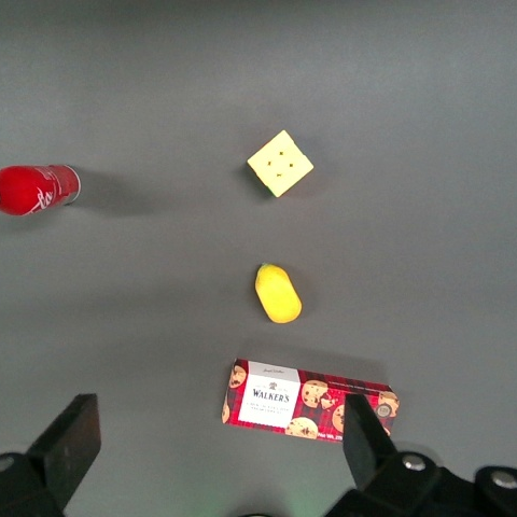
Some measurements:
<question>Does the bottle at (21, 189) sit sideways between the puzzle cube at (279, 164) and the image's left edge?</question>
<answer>yes</answer>
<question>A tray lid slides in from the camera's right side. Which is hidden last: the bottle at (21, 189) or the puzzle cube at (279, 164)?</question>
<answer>the bottle</answer>
